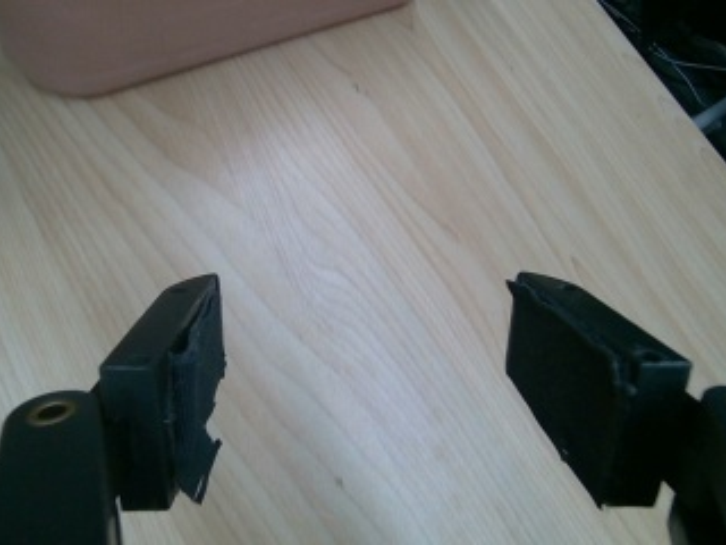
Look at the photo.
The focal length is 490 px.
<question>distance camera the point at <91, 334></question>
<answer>0.189 metres</answer>
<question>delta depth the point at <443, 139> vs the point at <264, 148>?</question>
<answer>0.045 metres</answer>
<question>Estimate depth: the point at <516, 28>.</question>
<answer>0.356 metres</answer>
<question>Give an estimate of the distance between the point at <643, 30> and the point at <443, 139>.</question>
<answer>1.611 metres</answer>
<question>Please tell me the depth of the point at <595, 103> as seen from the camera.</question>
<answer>0.356 metres</answer>
